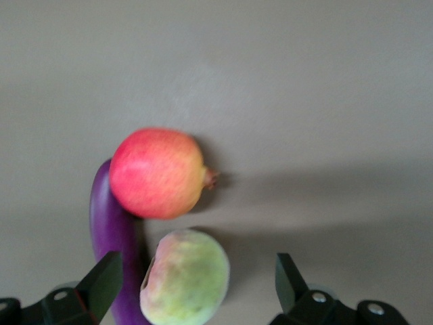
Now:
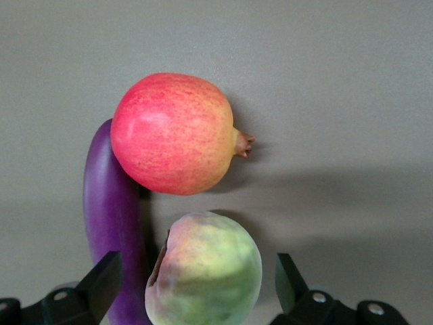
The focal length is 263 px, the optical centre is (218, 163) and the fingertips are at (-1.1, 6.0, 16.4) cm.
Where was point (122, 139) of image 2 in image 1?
[118, 182]
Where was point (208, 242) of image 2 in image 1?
[184, 255]
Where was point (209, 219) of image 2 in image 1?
[186, 236]
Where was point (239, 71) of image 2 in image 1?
[207, 118]
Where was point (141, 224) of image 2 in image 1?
[136, 240]
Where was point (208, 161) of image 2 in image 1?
[181, 196]
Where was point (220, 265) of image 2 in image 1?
[192, 271]
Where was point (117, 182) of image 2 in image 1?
[115, 210]
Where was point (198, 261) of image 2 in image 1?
[177, 269]
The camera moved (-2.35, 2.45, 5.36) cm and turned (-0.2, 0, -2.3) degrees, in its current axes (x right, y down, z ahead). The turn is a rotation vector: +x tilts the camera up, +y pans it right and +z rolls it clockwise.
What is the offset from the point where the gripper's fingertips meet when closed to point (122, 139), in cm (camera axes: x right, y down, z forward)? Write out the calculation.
In image 1: (118, 182)
Lens distortion: small
Corrected for the turn = (118, 182) rotated by (0.2, 0, 2.3) degrees = (117, 177)
Disparity in y = 177 - 139 = 38 px
Pixels from centre = 177 - 163 = 14 px
Depth = (focal length · move down - pixels from centre · move ahead) / disparity = (263 · 2.45 - 14 · 5.36) / 38 = (644.35 - 75.04) / 38 = 569.31 / 38 = 15.0 cm
Right of the camera = (x - centre x) · depth / focal length = (122 - 218) · 15.0 / 263 = -5.5 cm
Down from the camera = (y - centre y) · depth / focal length = (139 - 163) · 15.0 / 263 = -1.4 cm
From the fingertips = (right, down, depth) - fingertips = (-5.5, -1.4, 15.0) - (-1.1, 6.0, 16.4) = (-4.4, -7.4, -1.4) cm
Is that point where the fingertips would close? no
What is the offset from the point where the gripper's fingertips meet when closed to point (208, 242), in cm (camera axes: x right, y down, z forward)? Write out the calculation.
In image 1: (184, 255)
Lens distortion: small
Corrected for the turn = (184, 255) rotated by (0.2, 0, 2.3) degrees = (180, 253)
Disparity in x = 180 - 208 = -28 px
Pixels from centre = 180 - 218 = -38 px
Depth = (focal length · move right - pixels from centre · move ahead) / disparity = (263 · (-2.35) - (-38) · 5.36) / (-28) = (-618.05 - (-203.68)) / (-28) = -414.37 / (-28) = 14.8 cm
Right of the camera = (x - centre x) · depth / focal length = (208 - 218) · 14.8 / 263 = -0.6 cm
Down from the camera = (y - centre y) · depth / focal length = (242 - 163) · 14.8 / 263 = 4.4 cm
From the fingertips = (right, down, depth) - fingertips = (-0.6, 4.4, 14.8) - (-1.1, 6.0, 16.4) = (0.5, -1.6, -1.6) cm
Is that point where the fingertips would close? maybe
